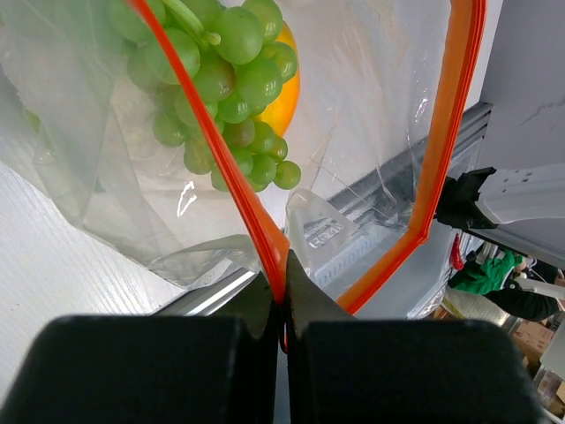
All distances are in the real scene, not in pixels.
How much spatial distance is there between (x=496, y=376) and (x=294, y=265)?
9.4cm

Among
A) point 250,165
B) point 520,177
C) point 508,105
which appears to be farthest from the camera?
point 508,105

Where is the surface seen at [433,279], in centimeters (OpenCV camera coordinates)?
(42.1, 19.3, 95.5)

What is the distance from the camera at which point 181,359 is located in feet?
0.10

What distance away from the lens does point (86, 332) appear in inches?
1.29

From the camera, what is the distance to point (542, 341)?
147.75 inches

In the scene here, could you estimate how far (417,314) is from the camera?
100.4 cm

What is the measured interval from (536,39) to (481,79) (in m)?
0.10

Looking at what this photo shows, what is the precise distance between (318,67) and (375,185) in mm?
226

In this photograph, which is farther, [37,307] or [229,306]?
[37,307]

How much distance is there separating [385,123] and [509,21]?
1.263 feet

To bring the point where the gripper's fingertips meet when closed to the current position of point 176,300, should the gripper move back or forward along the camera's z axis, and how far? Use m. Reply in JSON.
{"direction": "forward", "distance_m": 0.193}

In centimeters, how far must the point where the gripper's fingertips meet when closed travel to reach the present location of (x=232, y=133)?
7.3

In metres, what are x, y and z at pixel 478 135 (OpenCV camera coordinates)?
(0.422, -0.162, 0.734)

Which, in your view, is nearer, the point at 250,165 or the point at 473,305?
the point at 250,165

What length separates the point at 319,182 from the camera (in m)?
0.42

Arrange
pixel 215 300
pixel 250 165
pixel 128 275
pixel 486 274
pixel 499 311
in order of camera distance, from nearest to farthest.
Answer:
pixel 250 165 → pixel 128 275 → pixel 215 300 → pixel 486 274 → pixel 499 311

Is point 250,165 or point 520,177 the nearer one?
point 250,165

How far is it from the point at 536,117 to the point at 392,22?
0.46 metres

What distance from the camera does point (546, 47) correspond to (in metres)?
0.61

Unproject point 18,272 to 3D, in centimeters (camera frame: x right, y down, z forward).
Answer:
(-17.9, 4.2, 22.9)

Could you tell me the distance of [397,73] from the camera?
45.8cm

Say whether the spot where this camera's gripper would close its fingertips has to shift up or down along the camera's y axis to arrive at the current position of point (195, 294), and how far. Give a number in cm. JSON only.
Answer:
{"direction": "down", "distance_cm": 7.0}

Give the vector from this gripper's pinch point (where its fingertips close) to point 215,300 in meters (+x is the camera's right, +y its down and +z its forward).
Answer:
(-0.073, 0.082, 0.229)

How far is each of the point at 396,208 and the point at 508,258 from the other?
1091mm

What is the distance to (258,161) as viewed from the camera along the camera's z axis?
0.657 ft

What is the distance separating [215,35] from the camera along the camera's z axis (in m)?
0.15
